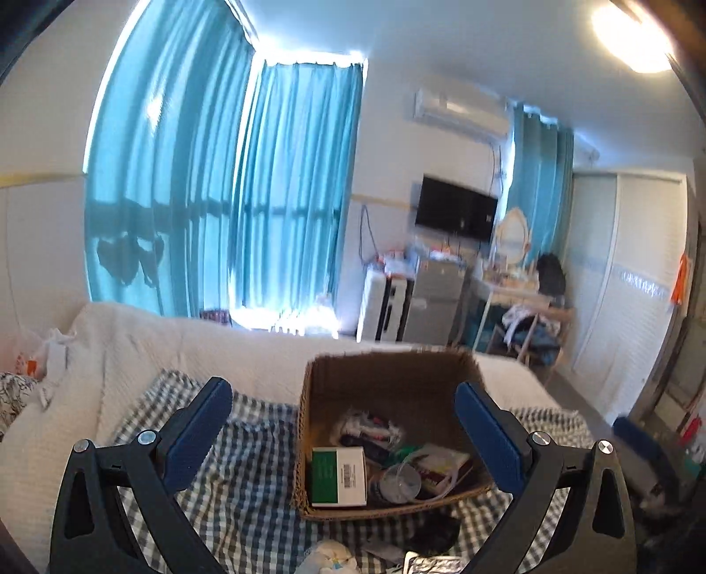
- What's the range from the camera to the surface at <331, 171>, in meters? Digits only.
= 2.062
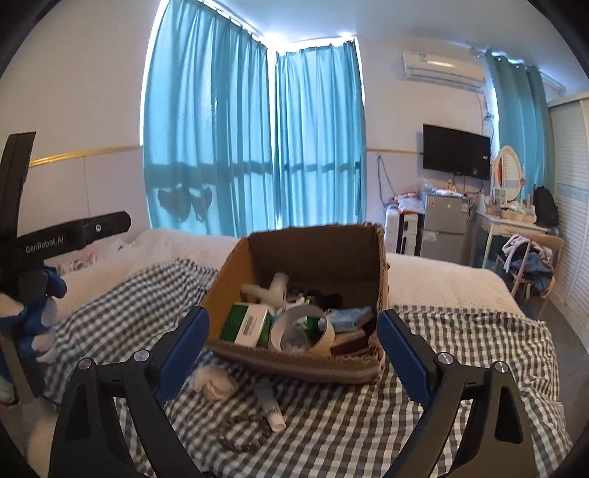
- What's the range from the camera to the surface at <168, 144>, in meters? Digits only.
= 1.056
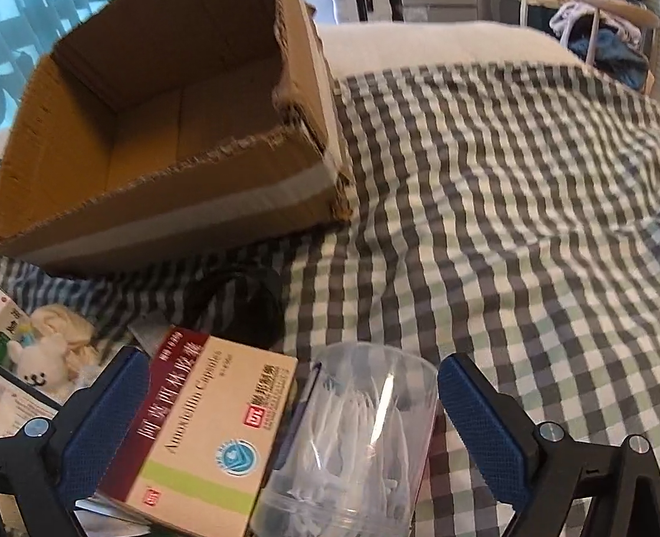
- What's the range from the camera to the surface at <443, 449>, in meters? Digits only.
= 0.148
